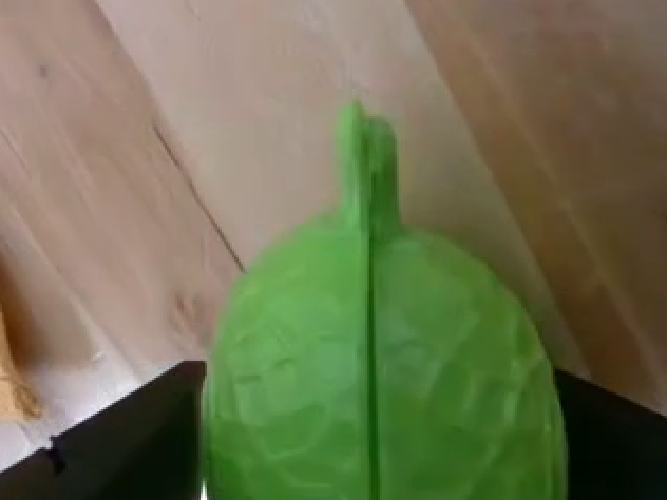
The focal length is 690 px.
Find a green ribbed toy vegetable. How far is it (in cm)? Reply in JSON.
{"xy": [383, 431], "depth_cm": 7.3}
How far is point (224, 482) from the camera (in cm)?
8.1
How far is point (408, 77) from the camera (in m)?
0.10
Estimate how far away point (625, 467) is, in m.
0.08
